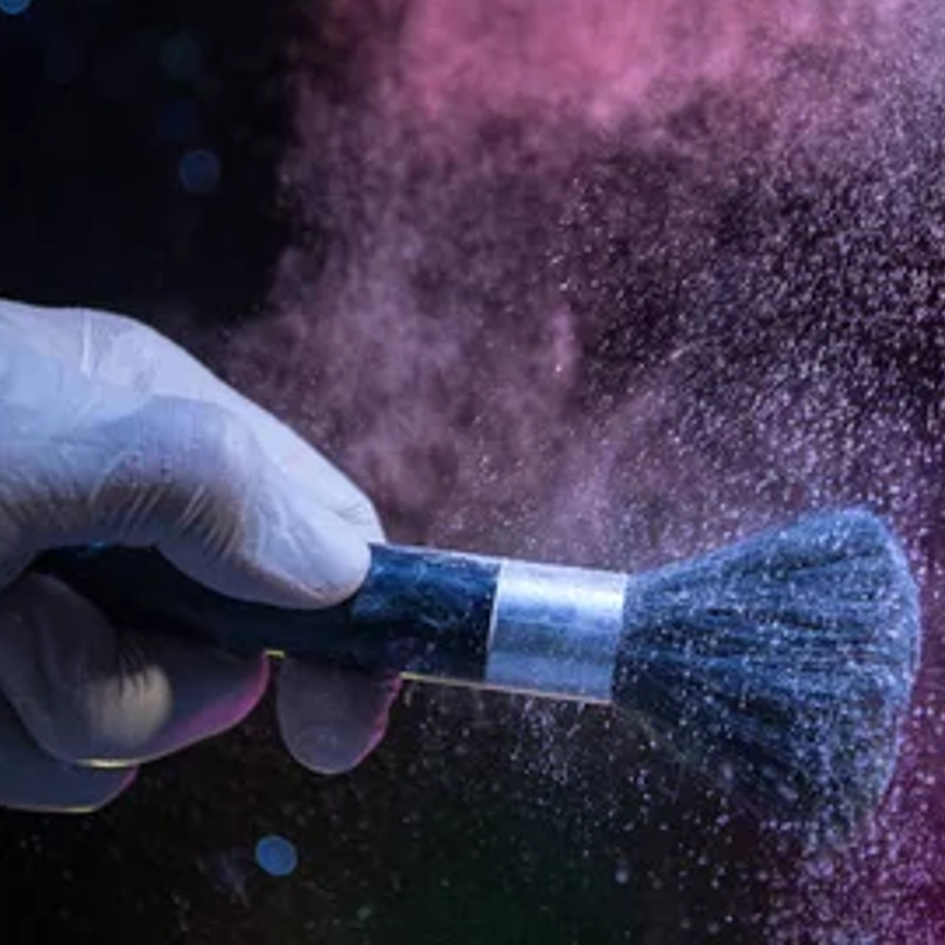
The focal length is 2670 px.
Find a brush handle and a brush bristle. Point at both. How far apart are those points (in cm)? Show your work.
Brush handle: pixel (393, 617), depth ≈ 41.0 cm
Brush bristle: pixel (782, 666), depth ≈ 42.0 cm
Offset across the image ≈ 6.1 cm
Depth offset = 42.0 − 41.0 = 1.0 cm
Straight-line distance = √(offset across the image² + depth offset²) = √(6.1² + 1.0²) = 6.2 cm
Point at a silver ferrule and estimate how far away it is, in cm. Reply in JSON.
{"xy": [554, 631], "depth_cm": 40.2}
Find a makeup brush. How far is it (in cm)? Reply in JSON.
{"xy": [638, 642], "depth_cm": 40.9}
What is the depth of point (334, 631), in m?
0.413
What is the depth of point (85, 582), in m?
0.430
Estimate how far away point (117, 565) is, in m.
0.430
